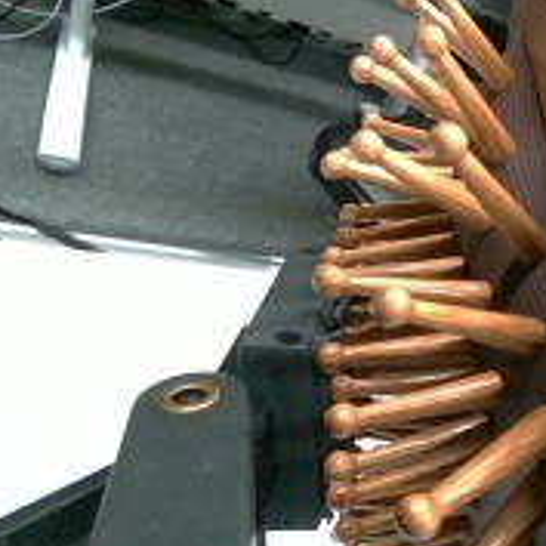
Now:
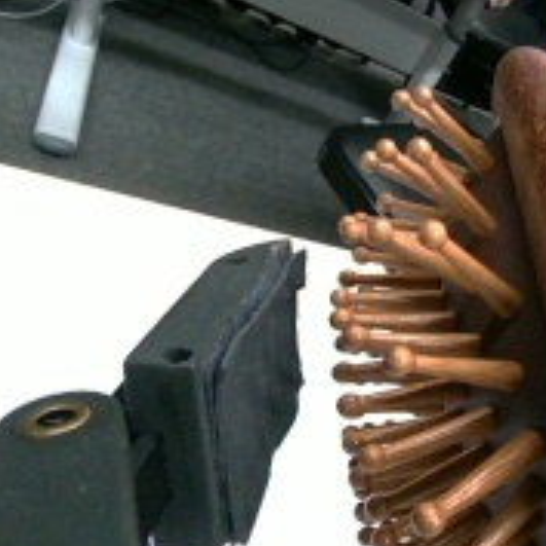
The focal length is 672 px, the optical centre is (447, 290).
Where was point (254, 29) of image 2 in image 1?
[246, 24]
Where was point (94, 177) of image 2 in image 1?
[99, 193]
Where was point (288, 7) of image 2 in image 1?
[276, 2]
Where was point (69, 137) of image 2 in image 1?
[72, 155]
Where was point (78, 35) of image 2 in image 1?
[72, 51]
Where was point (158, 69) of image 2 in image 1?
[154, 76]
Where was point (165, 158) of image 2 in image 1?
[167, 166]
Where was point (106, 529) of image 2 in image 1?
on the gripper
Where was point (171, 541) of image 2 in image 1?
on the gripper
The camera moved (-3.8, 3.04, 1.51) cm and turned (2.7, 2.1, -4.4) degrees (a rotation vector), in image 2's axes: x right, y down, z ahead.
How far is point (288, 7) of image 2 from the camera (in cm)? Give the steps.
Same point in image 1: (276, 2)
Lens distortion: small
Corrected for the turn = (276, 2) rotated by (-2.7, -2.1, 4.4) degrees = (274, 23)
Shift in y = 23 − 7 = 16 px
Pixels from centre = 23 − 290 = -267 px
Depth = (focal length × move down − pixels from centre × move ahead) / shift = (672 × 3.04 − (-267) × 1.51) / 16 = (2042.88 − (-403.17)) / 16 = 2446.05 / 16 = 152.9 cm
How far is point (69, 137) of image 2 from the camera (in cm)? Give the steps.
Same point in image 1: (72, 155)
Lens distortion: small
Corrected for the turn = (72, 155) rotated by (-2.7, -2.1, 4.4) degrees = (53, 156)
Shift in y = 156 − 137 = 19 px
Pixels from centre = 156 − 290 = -134 px
Depth = (focal length × move down − pixels from centre × move ahead) / shift = (672 × 3.04 − (-134) × 1.51) / 19 = (2042.88 − (-202.34)) / 19 = 2245.22 / 19 = 118.2 cm
